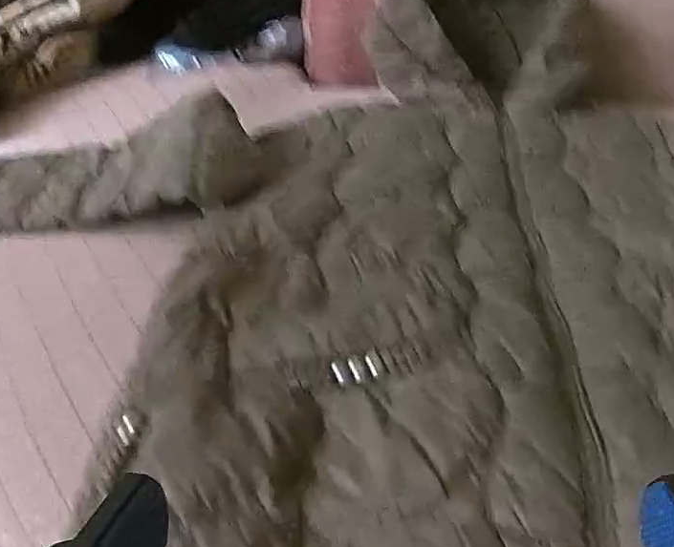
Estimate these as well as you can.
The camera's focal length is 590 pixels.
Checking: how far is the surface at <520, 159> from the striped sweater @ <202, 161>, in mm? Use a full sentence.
I can't find the striped sweater in this picture.
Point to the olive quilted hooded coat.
<457, 343>
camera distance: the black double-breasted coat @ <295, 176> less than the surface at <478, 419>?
No black double-breasted coat in view, so I can't say.
